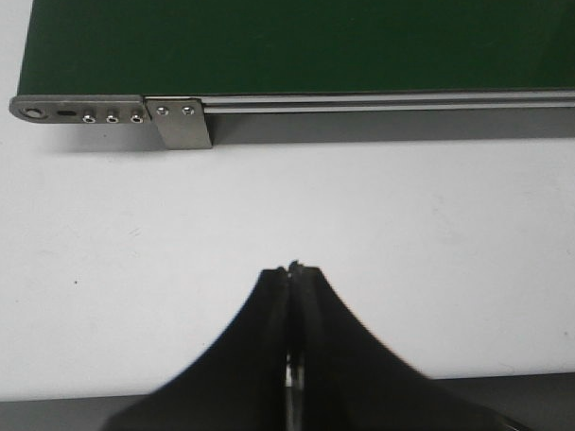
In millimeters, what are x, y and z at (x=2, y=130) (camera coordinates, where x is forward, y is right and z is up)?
(346, -213, 63)

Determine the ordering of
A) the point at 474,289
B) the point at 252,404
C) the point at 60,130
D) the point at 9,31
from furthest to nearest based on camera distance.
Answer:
the point at 9,31
the point at 60,130
the point at 474,289
the point at 252,404

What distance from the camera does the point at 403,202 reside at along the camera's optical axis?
0.34 m

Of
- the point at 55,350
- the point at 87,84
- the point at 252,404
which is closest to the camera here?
the point at 252,404

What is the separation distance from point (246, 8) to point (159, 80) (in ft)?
0.25

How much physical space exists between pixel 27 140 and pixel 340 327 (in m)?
0.34

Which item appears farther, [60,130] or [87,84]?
[60,130]

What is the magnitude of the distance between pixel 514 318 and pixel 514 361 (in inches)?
1.08

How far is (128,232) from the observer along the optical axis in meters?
0.33

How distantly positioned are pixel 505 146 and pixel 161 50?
262mm

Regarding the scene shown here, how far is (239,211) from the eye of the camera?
0.34 m

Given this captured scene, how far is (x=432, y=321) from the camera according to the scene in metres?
0.32

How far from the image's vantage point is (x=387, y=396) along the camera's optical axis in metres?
0.06

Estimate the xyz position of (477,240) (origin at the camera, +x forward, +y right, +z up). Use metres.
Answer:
(0.335, 0.136, -0.018)

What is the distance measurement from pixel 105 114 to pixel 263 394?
260 mm

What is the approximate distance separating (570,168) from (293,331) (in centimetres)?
32.7

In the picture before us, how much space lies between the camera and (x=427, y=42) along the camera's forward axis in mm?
302

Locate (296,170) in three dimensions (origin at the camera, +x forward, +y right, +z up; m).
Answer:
(0.346, 0.007, 0.034)

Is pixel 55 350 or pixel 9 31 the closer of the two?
pixel 55 350

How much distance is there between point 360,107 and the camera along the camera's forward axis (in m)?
0.30

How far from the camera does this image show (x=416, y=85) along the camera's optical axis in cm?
29.0

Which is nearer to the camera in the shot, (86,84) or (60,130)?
(86,84)

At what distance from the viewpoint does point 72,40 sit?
29.2cm
